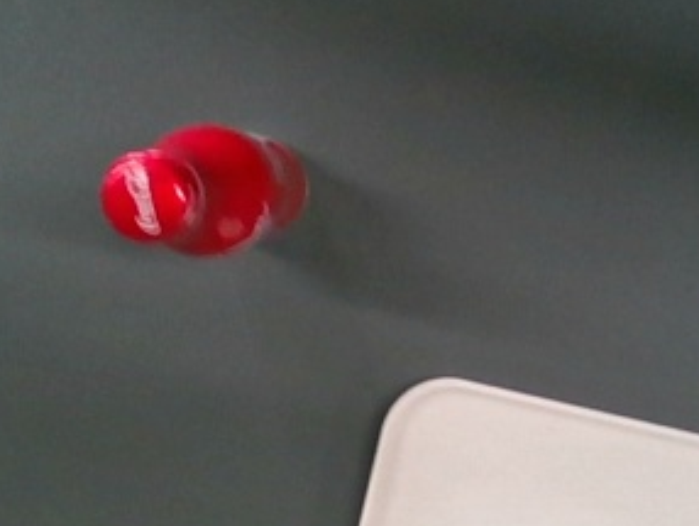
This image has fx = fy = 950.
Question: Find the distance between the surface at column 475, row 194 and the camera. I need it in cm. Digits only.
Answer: 48.0

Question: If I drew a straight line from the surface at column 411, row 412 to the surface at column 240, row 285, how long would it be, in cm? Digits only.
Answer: 11.0

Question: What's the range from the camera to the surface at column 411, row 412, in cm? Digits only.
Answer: 48.6

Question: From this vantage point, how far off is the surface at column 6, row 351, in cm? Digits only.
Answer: 50.3

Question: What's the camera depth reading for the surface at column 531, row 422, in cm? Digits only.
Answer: 48.2

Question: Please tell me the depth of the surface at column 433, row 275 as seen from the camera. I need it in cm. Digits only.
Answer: 48.4

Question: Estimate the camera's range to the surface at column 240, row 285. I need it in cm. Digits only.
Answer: 49.1

